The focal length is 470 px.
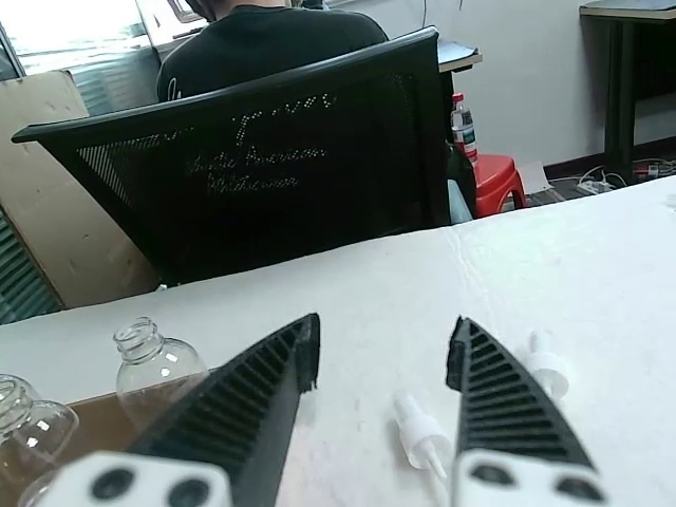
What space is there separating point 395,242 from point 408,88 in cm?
17.7

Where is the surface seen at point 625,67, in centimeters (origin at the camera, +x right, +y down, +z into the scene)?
(124.2, -83.2, 212.9)

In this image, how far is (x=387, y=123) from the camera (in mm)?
557

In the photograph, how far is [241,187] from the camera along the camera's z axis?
0.590 m

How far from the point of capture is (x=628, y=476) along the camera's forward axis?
22.7 centimetres

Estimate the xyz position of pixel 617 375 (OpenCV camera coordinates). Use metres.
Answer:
(0.158, 0.071, 0.280)

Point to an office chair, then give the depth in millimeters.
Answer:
(264, 158), 562 millimeters

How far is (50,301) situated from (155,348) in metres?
1.195

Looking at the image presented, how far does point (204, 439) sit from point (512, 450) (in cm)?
5.4

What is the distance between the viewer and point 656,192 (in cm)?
45.1

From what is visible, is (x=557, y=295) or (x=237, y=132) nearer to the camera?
(x=557, y=295)

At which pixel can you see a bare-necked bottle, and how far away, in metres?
[152,364], 0.221 metres

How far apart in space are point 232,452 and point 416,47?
1.483ft

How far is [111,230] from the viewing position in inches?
59.69

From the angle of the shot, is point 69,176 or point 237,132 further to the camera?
point 69,176

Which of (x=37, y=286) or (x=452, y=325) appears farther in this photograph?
(x=37, y=286)

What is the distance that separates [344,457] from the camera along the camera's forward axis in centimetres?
27.2

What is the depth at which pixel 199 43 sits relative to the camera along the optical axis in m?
0.823

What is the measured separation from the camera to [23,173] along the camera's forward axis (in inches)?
47.14
